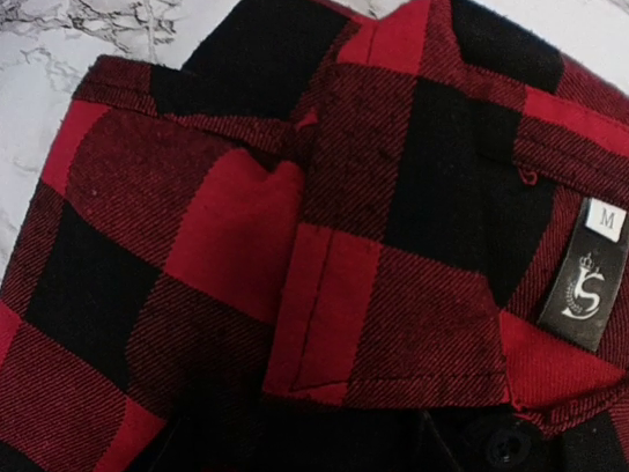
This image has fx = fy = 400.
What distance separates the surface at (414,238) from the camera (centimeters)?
8 cm

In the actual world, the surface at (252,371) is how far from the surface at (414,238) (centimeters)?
4 cm

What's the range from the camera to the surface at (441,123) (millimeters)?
81 mm

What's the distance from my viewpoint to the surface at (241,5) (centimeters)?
11 cm

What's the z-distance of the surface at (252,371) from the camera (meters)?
0.08 m

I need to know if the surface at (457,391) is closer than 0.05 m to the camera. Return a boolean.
false

